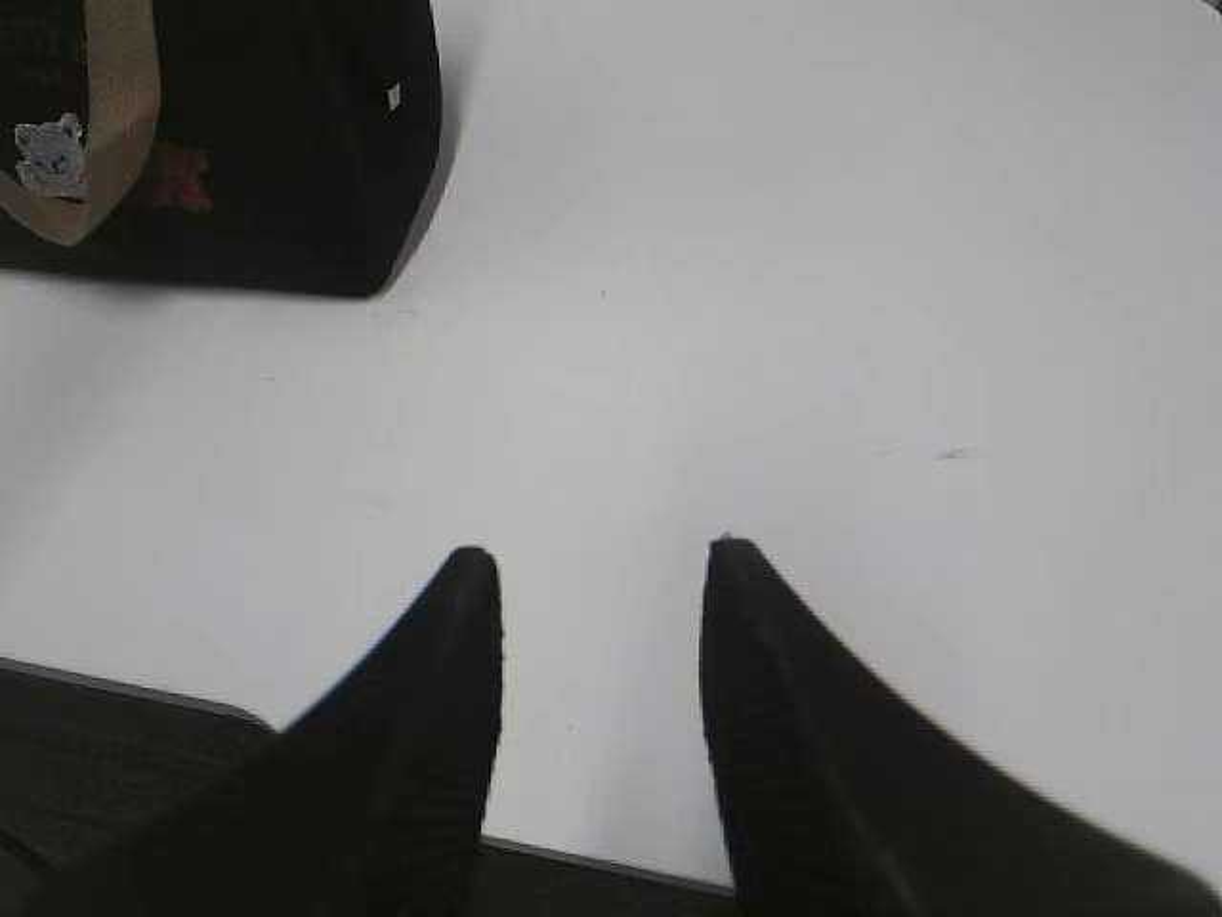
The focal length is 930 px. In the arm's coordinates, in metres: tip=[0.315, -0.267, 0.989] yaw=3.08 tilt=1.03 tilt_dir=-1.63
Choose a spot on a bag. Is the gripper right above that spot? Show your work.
Bag: pixel (270, 155)
Where the gripper would land: (598, 868)
Gap right in the image ≈ -0.130 m
Gap up in the image ≈ 0.258 m
Image right, in the arm's axes = (cos(yaw), sin(yaw)) = (cos(3.08), sin(3.08)) = (-0.998, 0.062)
Image up, in the arm's axes = (-sin(yaw), cos(yaw)) = (-0.062, -0.998)
Move = gap right × image right + gap up × image up = -0.130 × (-0.998, 0.062) + 0.258 × (-0.062, -0.998) = (0.114, -0.266) m
Target = tip + move = (0.315, -0.267) + (0.114, -0.266) = (0.429, -0.533) m
Length of the move = √(0.114² + (-0.266)²) = 0.289 m
Lined up (within 0.02 m)? 0.289 ≥ 0.02, so no
